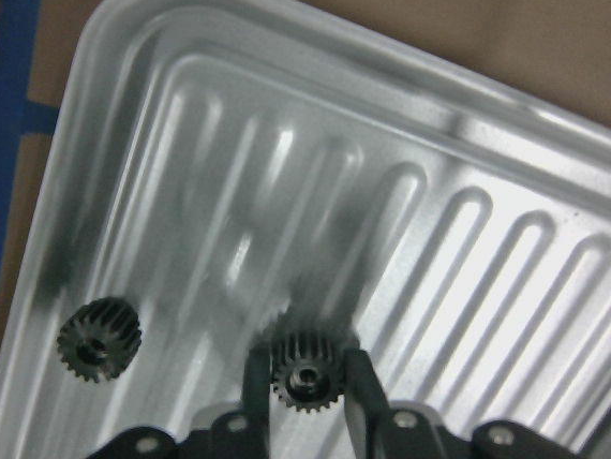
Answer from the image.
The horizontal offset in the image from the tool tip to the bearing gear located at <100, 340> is 5.9cm to the left.
